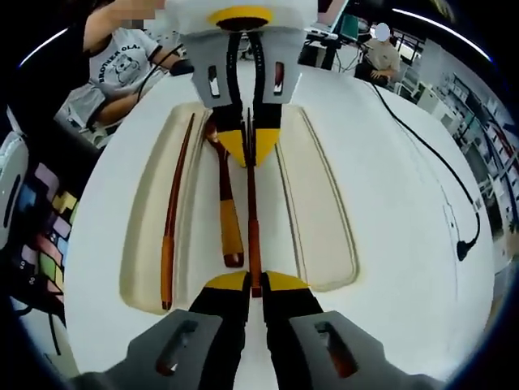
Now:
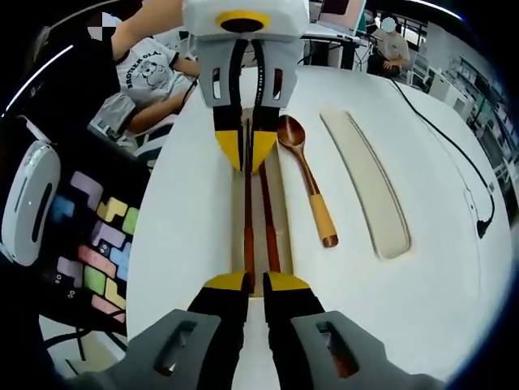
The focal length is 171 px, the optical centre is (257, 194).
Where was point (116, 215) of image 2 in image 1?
[66, 208]
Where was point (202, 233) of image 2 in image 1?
[116, 232]
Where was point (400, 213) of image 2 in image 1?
[347, 232]
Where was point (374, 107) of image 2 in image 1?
[340, 106]
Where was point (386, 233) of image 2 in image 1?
[320, 258]
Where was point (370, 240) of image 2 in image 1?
[293, 264]
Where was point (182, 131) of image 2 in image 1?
[129, 127]
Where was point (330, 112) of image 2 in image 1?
hidden
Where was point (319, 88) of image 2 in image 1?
hidden
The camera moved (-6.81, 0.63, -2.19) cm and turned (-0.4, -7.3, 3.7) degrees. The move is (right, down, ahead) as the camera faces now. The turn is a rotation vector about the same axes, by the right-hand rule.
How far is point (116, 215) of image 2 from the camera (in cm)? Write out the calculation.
Same point in image 1: (66, 208)
Lens distortion: too large to triangulate
Estimated depth ~ 19.7 cm
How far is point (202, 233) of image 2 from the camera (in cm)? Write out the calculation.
Same point in image 1: (116, 232)
Lens distortion: too large to triangulate
Estimated depth ~ 17.0 cm
